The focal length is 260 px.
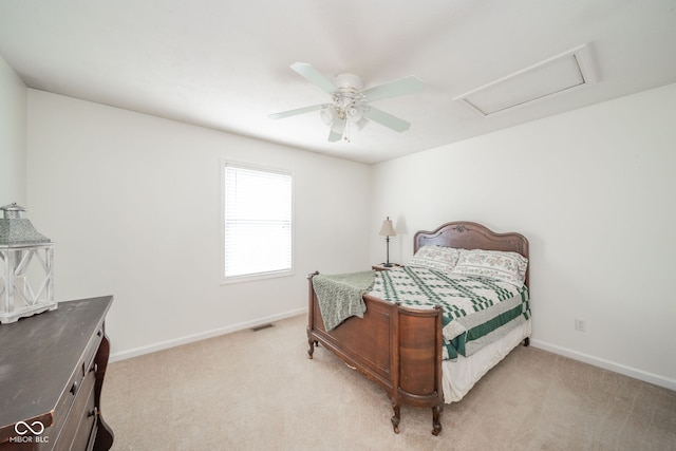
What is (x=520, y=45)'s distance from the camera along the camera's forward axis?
174 centimetres

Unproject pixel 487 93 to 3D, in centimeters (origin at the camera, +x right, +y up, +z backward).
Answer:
(135, 119, -234)

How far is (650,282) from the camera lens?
2297mm

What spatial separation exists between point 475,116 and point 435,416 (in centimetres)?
281

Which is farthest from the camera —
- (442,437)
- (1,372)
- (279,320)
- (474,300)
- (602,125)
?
(279,320)

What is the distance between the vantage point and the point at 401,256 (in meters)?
4.43

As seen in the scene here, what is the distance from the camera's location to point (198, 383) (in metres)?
2.24

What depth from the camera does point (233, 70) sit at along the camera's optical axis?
200 centimetres

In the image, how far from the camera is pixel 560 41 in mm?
1701

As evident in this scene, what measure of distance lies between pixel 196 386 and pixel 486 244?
3.43 m

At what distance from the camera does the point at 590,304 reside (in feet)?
8.50

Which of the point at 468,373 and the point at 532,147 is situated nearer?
the point at 468,373

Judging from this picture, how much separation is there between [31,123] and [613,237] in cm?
539

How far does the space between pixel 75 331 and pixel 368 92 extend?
199 centimetres

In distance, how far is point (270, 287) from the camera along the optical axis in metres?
3.70

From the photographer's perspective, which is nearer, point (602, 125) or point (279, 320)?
point (602, 125)

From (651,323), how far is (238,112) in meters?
4.33

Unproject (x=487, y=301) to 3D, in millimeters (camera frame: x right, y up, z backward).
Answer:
(1255, -639, -2186)

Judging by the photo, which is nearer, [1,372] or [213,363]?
[1,372]

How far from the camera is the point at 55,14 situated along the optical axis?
149cm

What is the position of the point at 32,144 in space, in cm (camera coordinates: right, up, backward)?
(-267, 71, -227)

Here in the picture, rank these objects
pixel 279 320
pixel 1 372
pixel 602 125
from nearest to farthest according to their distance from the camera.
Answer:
pixel 1 372 < pixel 602 125 < pixel 279 320

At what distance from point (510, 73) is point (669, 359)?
2.74 meters
